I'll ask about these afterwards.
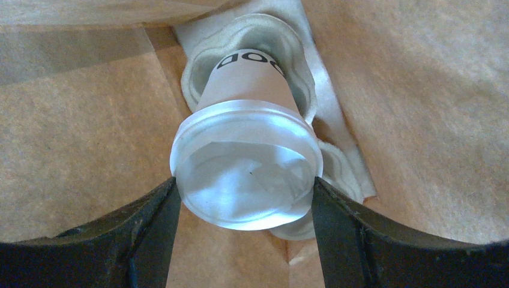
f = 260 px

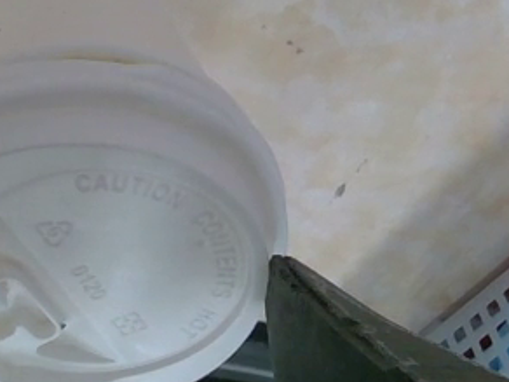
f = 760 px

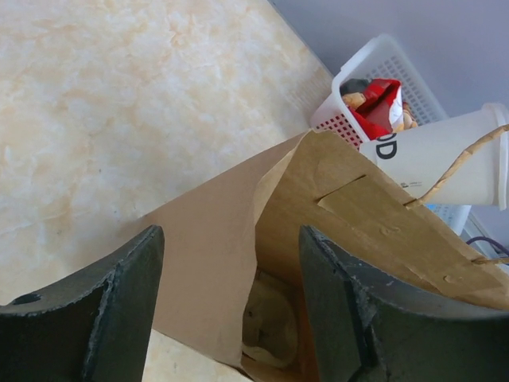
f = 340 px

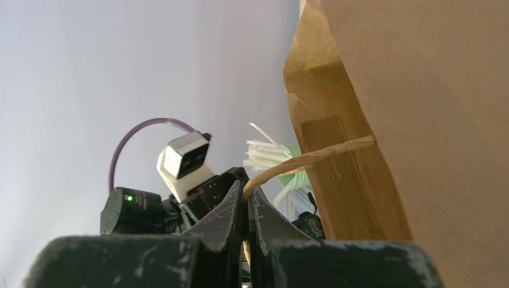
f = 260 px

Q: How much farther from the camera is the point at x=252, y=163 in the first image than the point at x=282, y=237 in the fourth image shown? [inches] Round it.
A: 2 in
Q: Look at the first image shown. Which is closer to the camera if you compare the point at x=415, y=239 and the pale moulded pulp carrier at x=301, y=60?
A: The point at x=415, y=239
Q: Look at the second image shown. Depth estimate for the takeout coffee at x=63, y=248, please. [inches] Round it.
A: 5 in
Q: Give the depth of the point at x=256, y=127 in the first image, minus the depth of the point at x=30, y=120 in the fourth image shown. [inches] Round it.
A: -19 in
